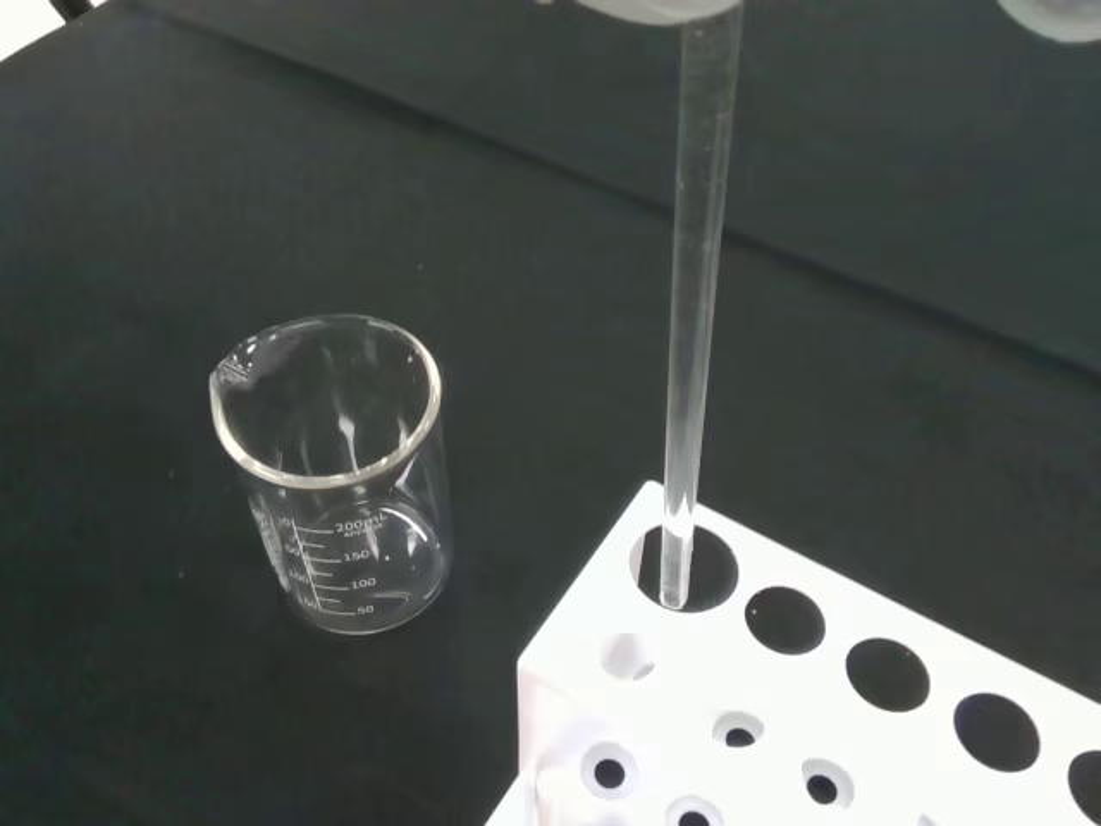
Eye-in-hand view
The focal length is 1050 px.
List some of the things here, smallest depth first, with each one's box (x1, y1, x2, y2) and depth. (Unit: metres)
1. white test tube rack: [489, 484, 1101, 826]; 0.271 m
2. clear glass beaker: [210, 315, 452, 635]; 0.374 m

